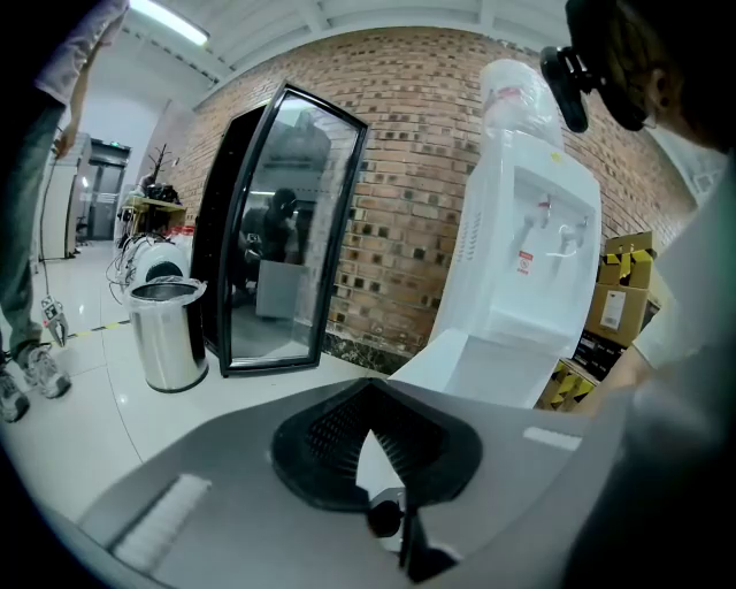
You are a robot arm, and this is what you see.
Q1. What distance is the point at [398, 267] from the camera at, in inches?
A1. 28.3 in

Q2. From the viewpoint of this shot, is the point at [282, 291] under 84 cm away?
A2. yep

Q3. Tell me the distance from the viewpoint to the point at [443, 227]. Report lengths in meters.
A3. 0.648 m

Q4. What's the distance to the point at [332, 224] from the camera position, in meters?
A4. 0.596 m

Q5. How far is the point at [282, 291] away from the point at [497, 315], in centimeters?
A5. 61.2 cm

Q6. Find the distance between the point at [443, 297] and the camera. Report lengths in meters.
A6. 0.538 m

